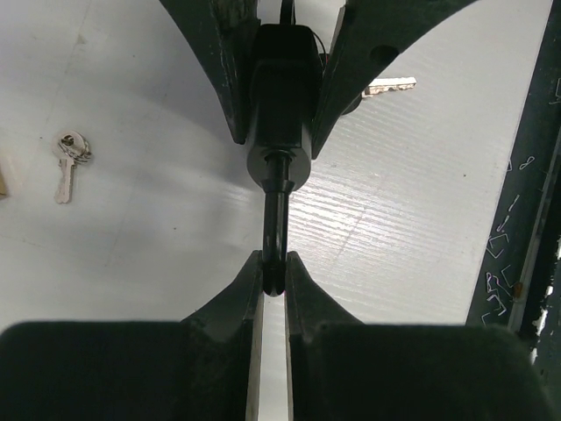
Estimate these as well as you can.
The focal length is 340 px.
- Which is closest to the camera between point [436, 157] and the lock @ [280, 96]?
- The lock @ [280, 96].
- Estimate depth: point [186, 50]. (Unit: millimeters)
- 171 millimeters.
- In this picture, how far from the camera is point [317, 126], in millimeters?
- 138 millimeters.
- From the camera, how far is point [417, 321], in millimeters?
- 186 millimeters.
- What's the camera depth reading for point [458, 257], in millimeters?
- 189 millimeters.
